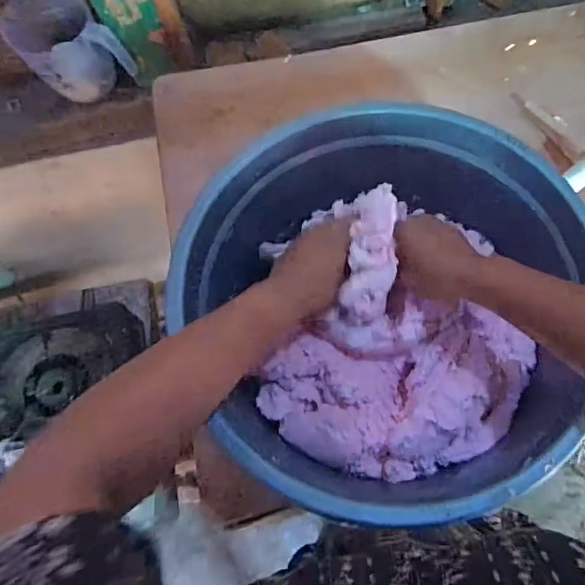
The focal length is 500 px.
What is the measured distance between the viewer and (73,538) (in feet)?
0.876

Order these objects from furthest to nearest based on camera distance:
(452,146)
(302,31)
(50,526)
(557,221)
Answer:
(302,31)
(452,146)
(557,221)
(50,526)

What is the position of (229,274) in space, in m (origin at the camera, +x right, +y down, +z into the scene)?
(-0.059, -0.020, 0.551)

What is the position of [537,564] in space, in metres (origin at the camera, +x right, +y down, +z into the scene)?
(0.146, 0.159, 0.282)

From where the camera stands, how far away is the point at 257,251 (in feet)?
1.932

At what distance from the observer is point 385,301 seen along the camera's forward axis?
1.651 ft

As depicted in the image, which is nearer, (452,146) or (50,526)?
(50,526)

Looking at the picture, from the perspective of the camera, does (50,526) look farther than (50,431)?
No

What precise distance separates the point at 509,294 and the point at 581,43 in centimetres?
61.3

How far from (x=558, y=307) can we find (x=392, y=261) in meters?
0.164

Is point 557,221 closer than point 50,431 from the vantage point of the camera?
No

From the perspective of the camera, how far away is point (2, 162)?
111.2cm

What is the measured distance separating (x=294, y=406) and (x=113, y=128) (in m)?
0.705

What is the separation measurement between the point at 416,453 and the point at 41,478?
1.062 ft

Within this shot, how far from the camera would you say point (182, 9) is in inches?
33.99

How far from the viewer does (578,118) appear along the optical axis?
72.3 centimetres

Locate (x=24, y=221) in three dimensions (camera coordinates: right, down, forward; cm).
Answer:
(-58.6, -16.7, 124.9)

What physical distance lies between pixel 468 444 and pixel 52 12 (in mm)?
907

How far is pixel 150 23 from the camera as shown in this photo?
32.27 inches

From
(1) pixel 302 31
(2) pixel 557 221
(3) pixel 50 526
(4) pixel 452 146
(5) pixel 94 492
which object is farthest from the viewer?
(1) pixel 302 31

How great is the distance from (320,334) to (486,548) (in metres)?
0.264

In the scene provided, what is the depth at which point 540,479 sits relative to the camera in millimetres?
377

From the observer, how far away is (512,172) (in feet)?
1.671
